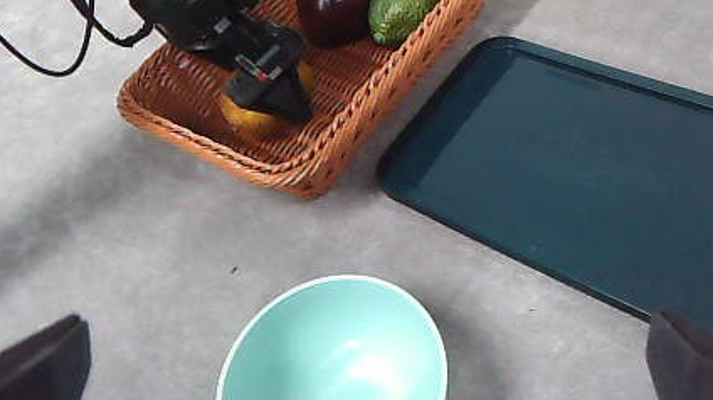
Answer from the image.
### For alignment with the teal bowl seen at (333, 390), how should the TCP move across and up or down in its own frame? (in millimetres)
20 mm to the left, then 208 mm down

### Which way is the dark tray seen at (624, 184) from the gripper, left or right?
Right

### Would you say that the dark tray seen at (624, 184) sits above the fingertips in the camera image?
Yes

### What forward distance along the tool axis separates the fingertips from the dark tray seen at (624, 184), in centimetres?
Around 32.8 cm

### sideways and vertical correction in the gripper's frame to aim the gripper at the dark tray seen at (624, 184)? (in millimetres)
159 mm to the right, then 115 mm down

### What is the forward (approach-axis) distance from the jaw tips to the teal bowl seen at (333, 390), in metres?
Around 0.249 m

